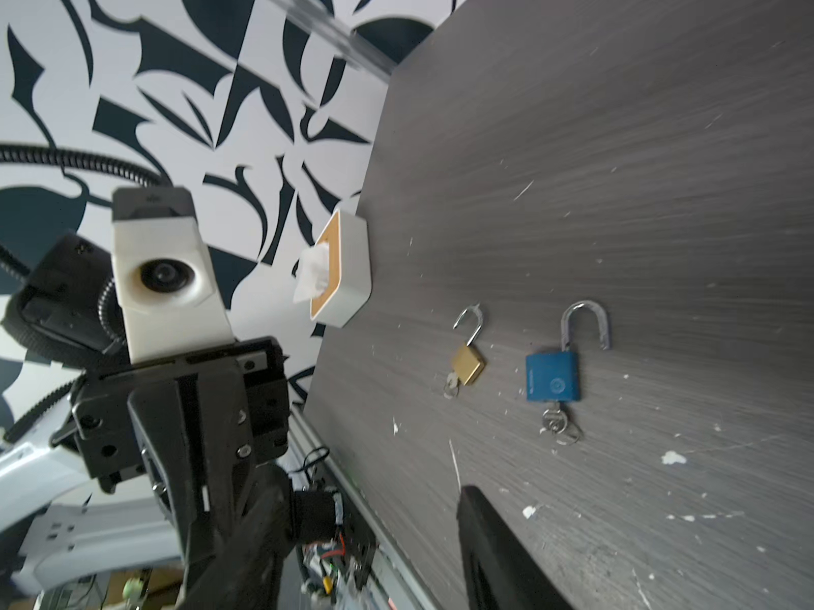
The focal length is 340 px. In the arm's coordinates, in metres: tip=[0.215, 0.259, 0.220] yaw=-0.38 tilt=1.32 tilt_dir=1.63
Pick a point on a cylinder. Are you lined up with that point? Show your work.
Cylinder: at (314, 514)
Going straight down, the gripper lands at: (698, 529)
Error right in the picture ≈ -0.385 m
Error up in the picture ≈ 0.036 m
Picture right, in the arm's axes = (cos(yaw), sin(yaw)) = (cos(-0.38), sin(-0.38)) = (0.929, -0.371)
Picture up, in the arm's axes = (-sin(yaw), cos(yaw)) = (0.371, 0.929)
Move = error right × picture right + error up × picture up = -0.385 × (0.929, -0.371) + 0.036 × (0.371, 0.929) = (-0.344, 0.176) m
Goal = tip + move = (0.215, 0.259) + (-0.344, 0.176) = (-0.129, 0.435) m
Distance to move = √((-0.344)² + 0.176²) = 0.386 m
Lined up (within 0.02 m)? 0.386 ≥ 0.02, so no
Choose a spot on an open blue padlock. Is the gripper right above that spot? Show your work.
Open blue padlock: at (553, 377)
Going straight down, the gripper lands at: (698, 529)
Error right in the picture ≈ -0.041 m
Error up in the picture ≈ 0.092 m
Picture right, in the arm's axes = (cos(yaw), sin(yaw)) = (cos(-0.38), sin(-0.38)) = (0.929, -0.371)
Picture up, in the arm's axes = (-sin(yaw), cos(yaw)) = (0.371, 0.929)
Move = error right × picture right + error up × picture up = -0.041 × (0.929, -0.371) + 0.092 × (0.371, 0.929) = (-0.004, 0.101) m
Goal = tip + move = (0.215, 0.259) + (-0.004, 0.101) = (0.211, 0.360) m
Distance to move = √((-0.004)² + 0.101²) = 0.101 m
Lined up (within 0.02 m)? 0.101 ≥ 0.02, so no
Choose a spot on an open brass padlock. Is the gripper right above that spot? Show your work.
Open brass padlock: at (467, 364)
Going straight down, the gripper lands at: (698, 529)
Error right in the picture ≈ -0.124 m
Error up in the picture ≈ 0.137 m
Picture right, in the arm's axes = (cos(yaw), sin(yaw)) = (cos(-0.38), sin(-0.38)) = (0.929, -0.371)
Picture up, in the arm's axes = (-sin(yaw), cos(yaw)) = (0.371, 0.929)
Move = error right × picture right + error up × picture up = -0.124 × (0.929, -0.371) + 0.137 × (0.371, 0.929) = (-0.064, 0.173) m
Goal = tip + move = (0.215, 0.259) + (-0.064, 0.173) = (0.151, 0.432) m
Distance to move = √((-0.064)² + 0.173²) = 0.184 m
Lined up (within 0.02 m)? 0.184 ≥ 0.02, so no
